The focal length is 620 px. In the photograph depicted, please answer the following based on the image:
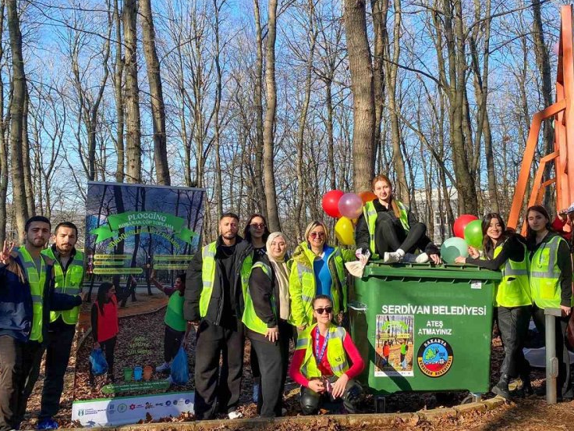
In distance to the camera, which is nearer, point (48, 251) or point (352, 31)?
point (48, 251)

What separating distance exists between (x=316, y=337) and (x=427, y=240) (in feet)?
5.05

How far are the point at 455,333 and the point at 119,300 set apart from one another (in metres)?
2.89

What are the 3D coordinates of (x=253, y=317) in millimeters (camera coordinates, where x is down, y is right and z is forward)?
(817, -270, 5034)

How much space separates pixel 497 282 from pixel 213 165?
32.2 meters

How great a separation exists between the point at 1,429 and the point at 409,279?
10.4 ft

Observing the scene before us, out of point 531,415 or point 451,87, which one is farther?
point 451,87

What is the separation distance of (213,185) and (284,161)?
4481mm

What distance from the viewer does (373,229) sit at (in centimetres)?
565

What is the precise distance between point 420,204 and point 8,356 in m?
52.9

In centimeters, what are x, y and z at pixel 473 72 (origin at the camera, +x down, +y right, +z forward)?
(-400, 520, 1684)

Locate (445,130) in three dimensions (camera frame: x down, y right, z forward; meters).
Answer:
(-4.55, 8.53, 32.59)

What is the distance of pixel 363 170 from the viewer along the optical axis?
757 cm

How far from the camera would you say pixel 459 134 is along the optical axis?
10339 mm

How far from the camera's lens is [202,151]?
2892cm

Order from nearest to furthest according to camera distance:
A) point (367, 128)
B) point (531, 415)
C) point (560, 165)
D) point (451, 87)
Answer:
point (531, 415) < point (560, 165) < point (367, 128) < point (451, 87)

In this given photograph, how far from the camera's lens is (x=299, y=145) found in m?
28.5

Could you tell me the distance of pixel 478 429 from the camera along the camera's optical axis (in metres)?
4.58

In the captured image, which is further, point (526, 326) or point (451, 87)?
point (451, 87)

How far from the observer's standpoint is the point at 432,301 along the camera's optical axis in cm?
509

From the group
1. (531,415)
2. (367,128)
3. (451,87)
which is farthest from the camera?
(451,87)

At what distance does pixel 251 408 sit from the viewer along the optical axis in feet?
18.5

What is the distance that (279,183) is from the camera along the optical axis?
3875 cm
